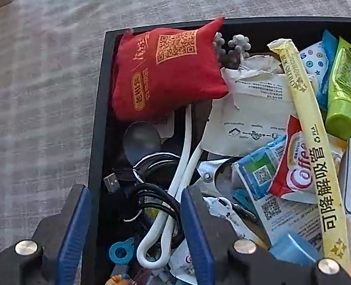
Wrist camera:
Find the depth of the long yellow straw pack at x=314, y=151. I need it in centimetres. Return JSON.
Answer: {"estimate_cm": 19}
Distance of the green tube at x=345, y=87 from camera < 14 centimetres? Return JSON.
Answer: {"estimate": false}
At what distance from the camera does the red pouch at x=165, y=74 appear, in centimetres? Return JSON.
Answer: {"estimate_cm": 22}
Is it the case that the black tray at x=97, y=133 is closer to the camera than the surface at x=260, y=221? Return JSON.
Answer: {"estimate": false}
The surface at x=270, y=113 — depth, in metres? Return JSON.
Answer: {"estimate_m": 0.22}
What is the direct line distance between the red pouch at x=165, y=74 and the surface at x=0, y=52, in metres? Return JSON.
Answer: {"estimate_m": 0.32}
